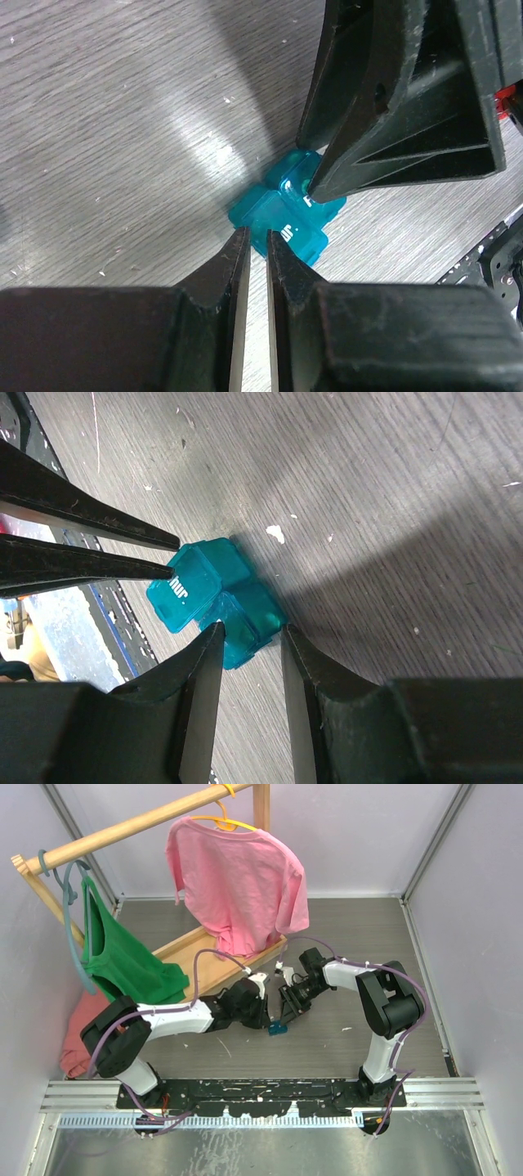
Which one is farther, camera-wise: the teal containers @ (246,617) or the surface at (73,672)? Reply in plain English.
=> Farther: the surface at (73,672)
how far apart the teal containers @ (246,617) and the surface at (221,549)
Reply in plain English.
=> The distance is about 3.5 centimeters.
At what distance from the camera does the surface at (171,716) appear? Reply in plain English.
=> 5.7 centimeters.
The surface at (210,448) — depth? Reply in plain English.
=> 15.1 centimeters or so.
Looking at this photo, what's the depth of the surface at (221,549)? Reply in plain English.
=> Looks like 15.1 centimeters.
Tell me how far into the scene the surface at (166,682) sits, measured from the camera. Reply in plain English.
=> 7.9 centimeters from the camera.
